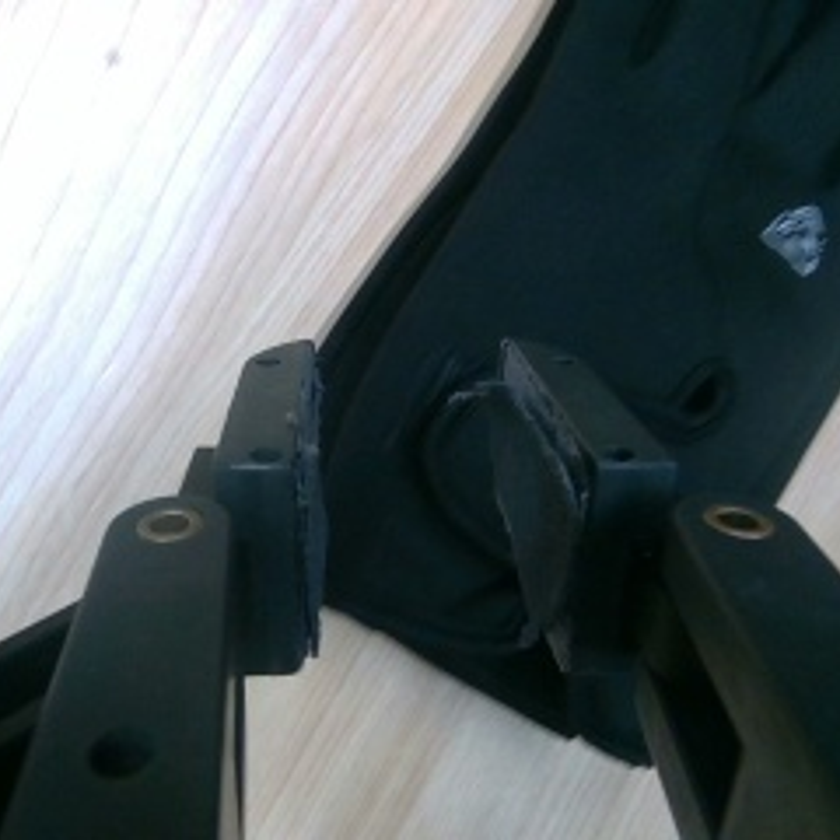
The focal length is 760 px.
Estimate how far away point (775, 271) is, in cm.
19.3
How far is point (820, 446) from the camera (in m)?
0.19
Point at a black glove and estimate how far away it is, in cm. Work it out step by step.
Pixel: (663, 229)
Endpoints: (427, 203), (824, 410)
Size in pixels = sqrt((824 - 427)^2 + (410 - 203)^2) = 448 px
Real size: about 11.5 cm
Depth = focal length * real size / size in pixels = 760 * 11.5 / 448 = 19.5 cm
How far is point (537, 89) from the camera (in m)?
0.19
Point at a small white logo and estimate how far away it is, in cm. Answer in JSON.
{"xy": [796, 236], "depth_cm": 19.5}
